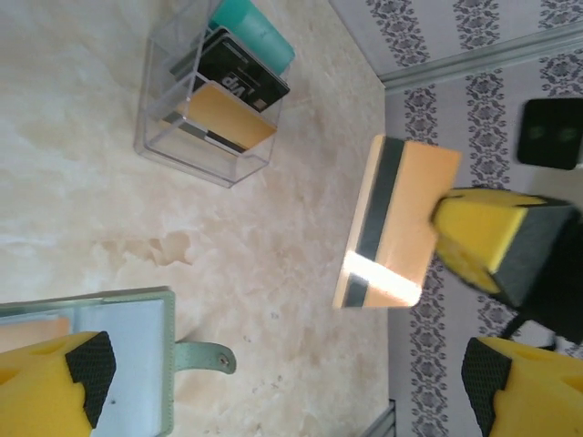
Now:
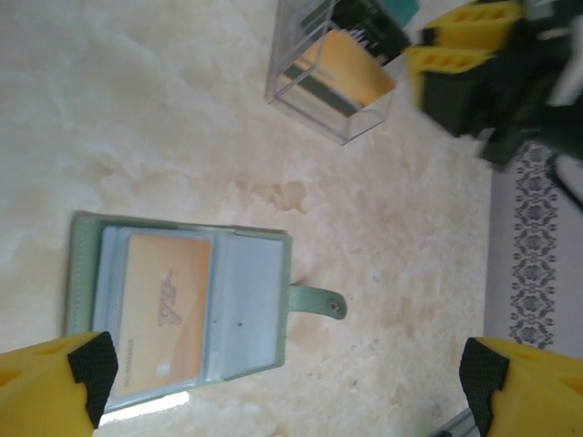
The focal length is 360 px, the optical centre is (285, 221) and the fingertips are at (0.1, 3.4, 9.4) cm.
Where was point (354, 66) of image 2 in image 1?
[230, 114]
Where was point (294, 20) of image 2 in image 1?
[163, 66]
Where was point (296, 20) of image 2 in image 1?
[165, 66]
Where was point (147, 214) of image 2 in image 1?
out of view
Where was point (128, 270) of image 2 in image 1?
out of view
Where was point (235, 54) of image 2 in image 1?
[94, 104]
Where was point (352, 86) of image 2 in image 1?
[232, 132]
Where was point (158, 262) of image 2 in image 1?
out of view
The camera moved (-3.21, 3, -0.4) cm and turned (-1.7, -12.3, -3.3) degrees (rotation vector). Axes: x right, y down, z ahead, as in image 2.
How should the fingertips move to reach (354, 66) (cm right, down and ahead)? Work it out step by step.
Same point in image 1: (230, 114)
Lens distortion: small
Corrected for the turn = (230, 114) rotated by (1.7, 12.3, 3.3) degrees = (314, 102)
Shift in x = 314 - 354 = -40 px
Pixels from centre = 314 - 285 = 29 px
Depth = (focal length * move right - pixels from centre * move ahead) / shift = (360 * (-3.21) - 29 * (-0.4)) / (-40) = (-1155.6 - (-11.6)) / (-40) = -1144 / (-40) = 28.6 cm
Right of the camera = (x - centre x) * depth / focal length = (354 - 285) * 28.6 / 360 = 5.5 cm
Down from the camera = (y - centre y) * depth / focal length = (66 - 221) * 28.6 / 360 = -12.3 cm
From the fingertips = (right, down, depth) - fingertips = (5.5, -12.3, 28.6) - (0.1, 3.4, 9.4) = (5.4, -15.7, 19.2) cm
Is that point where the fingertips would close? no
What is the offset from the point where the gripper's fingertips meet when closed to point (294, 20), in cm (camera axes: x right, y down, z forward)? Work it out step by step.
Same point in image 1: (163, 66)
Lens distortion: small
Corrected for the turn = (163, 66) rotated by (1.7, 12.3, 3.3) degrees = (252, 56)
Shift in x = 252 - 294 = -42 px
Pixels from centre = 252 - 285 = -33 px
Depth = (focal length * move right - pixels from centre * move ahead) / shift = (360 * (-3.21) - (-33) * (-0.4)) / (-42) = (-1155.6 - 13.2) / (-42) = -1168.8 / (-42) = 27.8 cm
Right of the camera ≈ 0.7 cm
Down from the camera ≈ -15.7 cm
From the fingertips = (right, down, depth) - fingertips = (0.7, -15.7, 27.8) - (0.1, 3.4, 9.4) = (0.6, -19.1, 18.4) cm
Is that point where the fingertips would close? no
